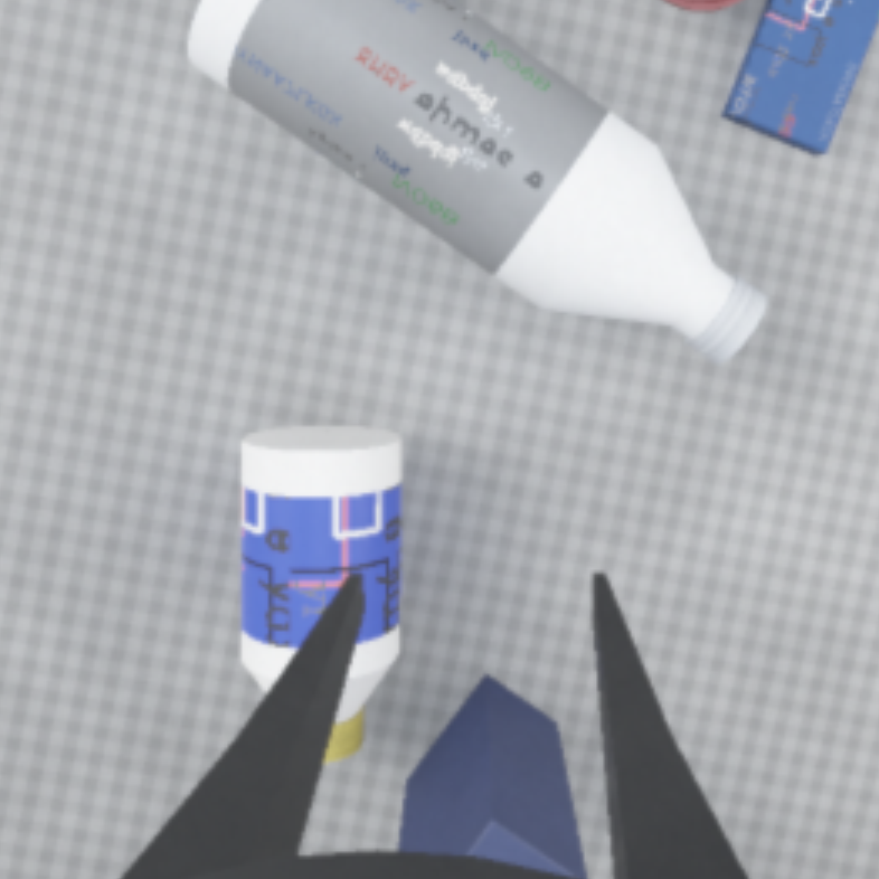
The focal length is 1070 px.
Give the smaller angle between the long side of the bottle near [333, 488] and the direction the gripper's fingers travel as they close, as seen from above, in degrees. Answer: 89°.
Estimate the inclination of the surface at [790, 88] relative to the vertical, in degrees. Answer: 90°.
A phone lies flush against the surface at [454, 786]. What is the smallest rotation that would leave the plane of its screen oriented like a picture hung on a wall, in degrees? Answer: 0°.
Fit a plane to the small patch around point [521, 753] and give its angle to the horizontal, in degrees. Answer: 90°.
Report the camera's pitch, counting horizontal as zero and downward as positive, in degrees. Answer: 80°.
